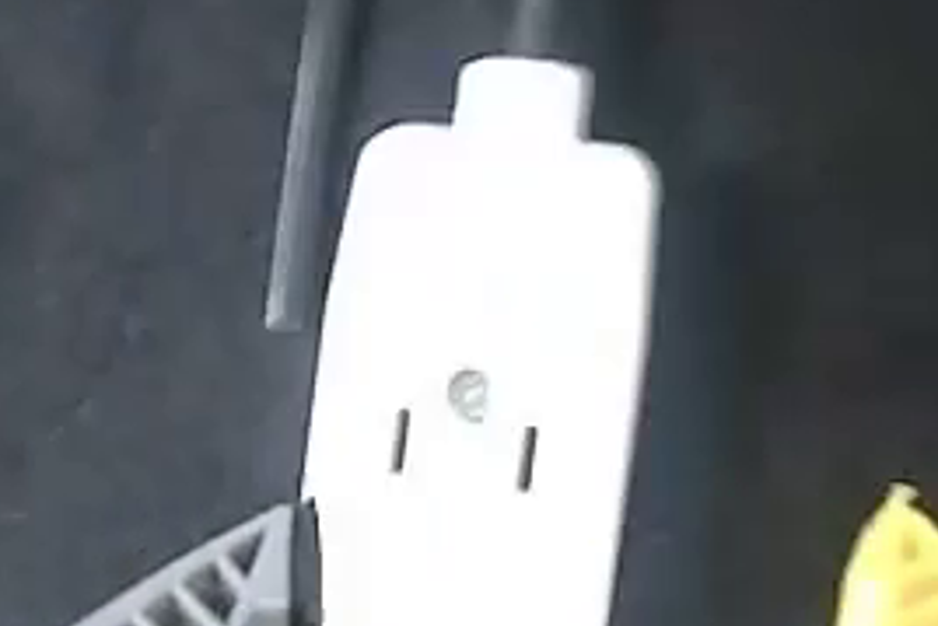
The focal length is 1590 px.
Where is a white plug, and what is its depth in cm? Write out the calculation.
Position in the image: (484, 344)
Endpoints: (322, 341), (641, 384)
Size in pixels = √((641 − 322)² + (384 − 341)²) = 322 px
Physical size ≈ 2.8 cm
Distance from the camera = focal length × physical size ÷ size in pixels = 1590 × 2.8 ÷ 322 = 13.8 cm
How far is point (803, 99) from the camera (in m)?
0.16
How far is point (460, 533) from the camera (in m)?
0.14
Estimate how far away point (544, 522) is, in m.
0.14
